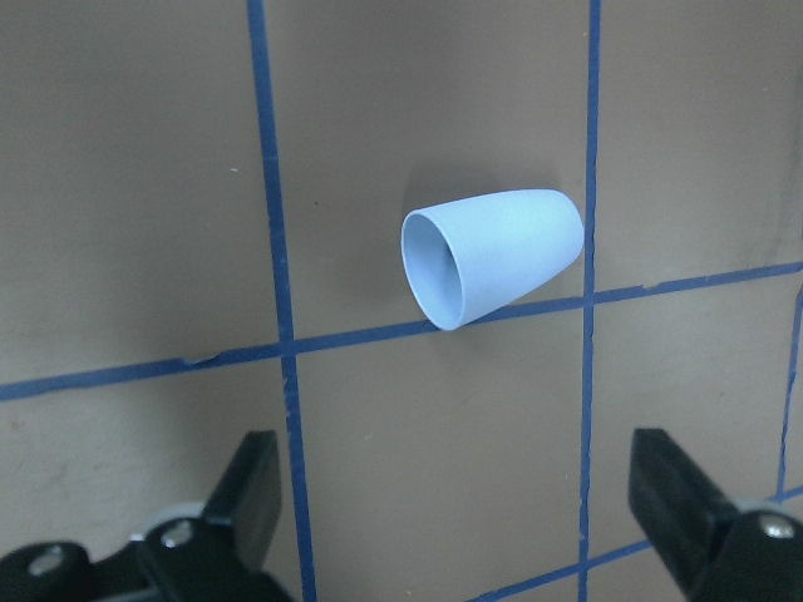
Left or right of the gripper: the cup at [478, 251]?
right

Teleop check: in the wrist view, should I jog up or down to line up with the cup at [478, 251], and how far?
up by 2.7 cm

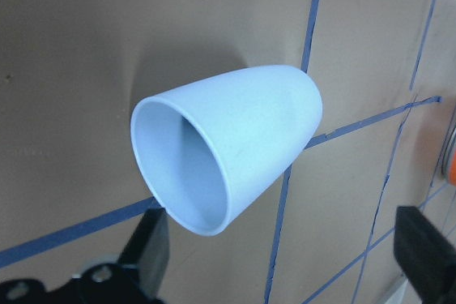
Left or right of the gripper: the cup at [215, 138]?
left

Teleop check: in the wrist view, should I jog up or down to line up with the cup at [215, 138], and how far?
up by 2.9 cm

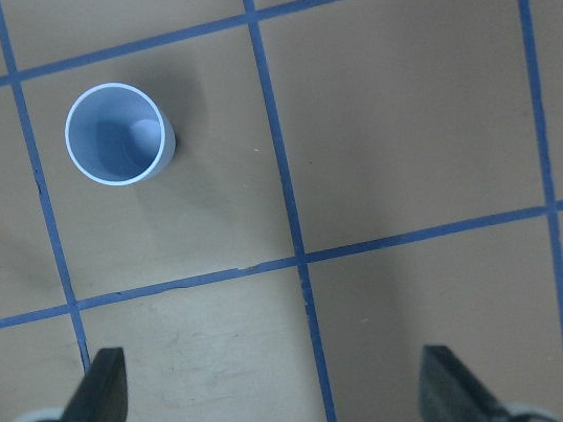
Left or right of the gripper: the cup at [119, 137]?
left

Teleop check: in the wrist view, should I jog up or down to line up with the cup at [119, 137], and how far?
up by 6.9 cm

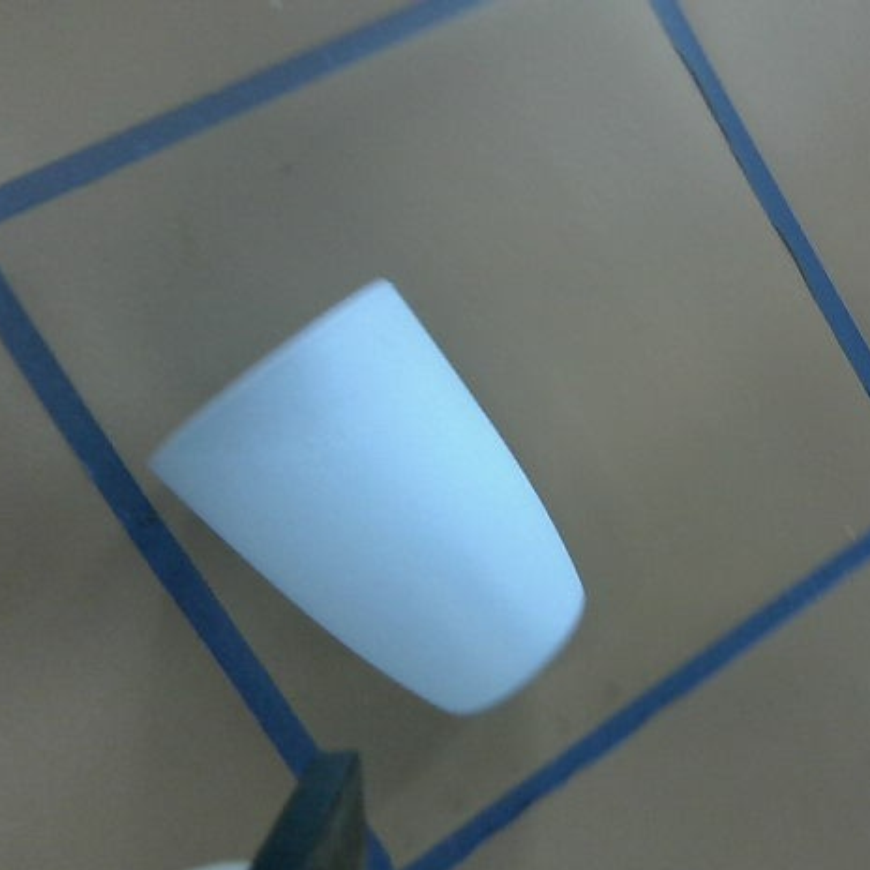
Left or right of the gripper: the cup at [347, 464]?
left

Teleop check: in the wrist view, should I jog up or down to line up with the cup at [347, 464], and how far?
up by 5.0 cm

